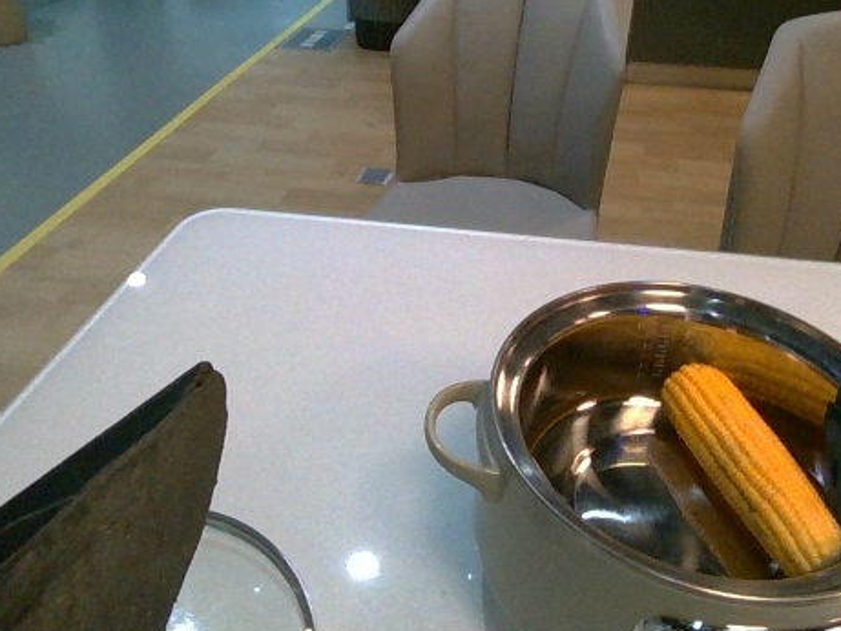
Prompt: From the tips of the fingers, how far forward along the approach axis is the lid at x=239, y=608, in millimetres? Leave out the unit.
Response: 196

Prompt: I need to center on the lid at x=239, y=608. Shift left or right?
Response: left

